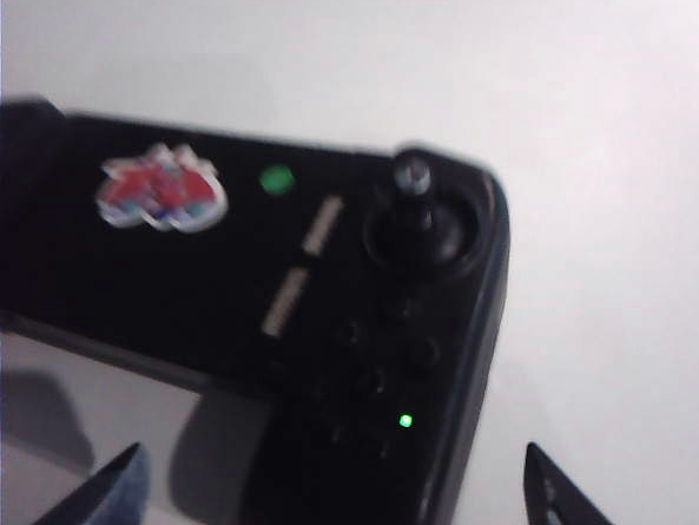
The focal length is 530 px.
remaining fingertip advance to the remote control at column 321, row 282? A rough figure will do.
Close to 5 cm.

